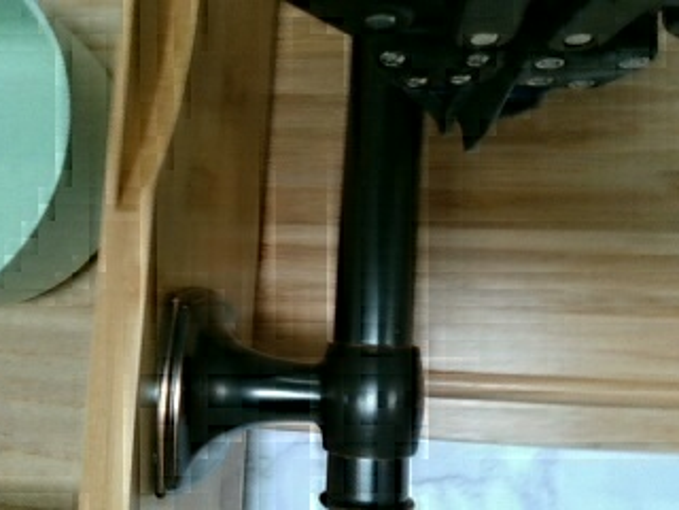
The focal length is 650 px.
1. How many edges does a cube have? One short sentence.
A cube has twelve edges.
2. Where along the depth axis is the spot at pixel column 552, row 141, counting from the camera (centimeters)?
24.0 centimeters
3. hey which is further back, the bar near column 378, row 264 or the spot at pixel column 673, row 200
the spot at pixel column 673, row 200
4. Distance between the bar near column 378, row 264 and the spot at pixel column 673, row 200 please
Answer in centimeters.
12.4 centimeters
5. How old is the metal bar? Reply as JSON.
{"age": null, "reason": "The photo can't show how old the bar is."}
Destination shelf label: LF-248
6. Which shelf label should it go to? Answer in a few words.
Shelf LF-248
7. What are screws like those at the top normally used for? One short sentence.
They are used to fasten parts together.
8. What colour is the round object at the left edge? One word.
Green
